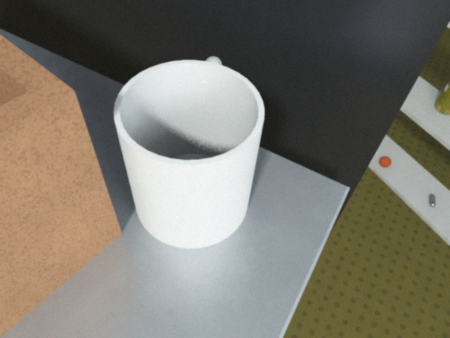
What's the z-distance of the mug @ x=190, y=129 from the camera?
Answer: 266 millimeters
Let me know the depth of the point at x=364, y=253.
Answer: 1252 millimeters
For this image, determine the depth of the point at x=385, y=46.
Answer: 289 millimeters
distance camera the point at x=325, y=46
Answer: 313 millimeters
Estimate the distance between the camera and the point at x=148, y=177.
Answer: 193 millimeters
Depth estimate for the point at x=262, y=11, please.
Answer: 320 millimeters
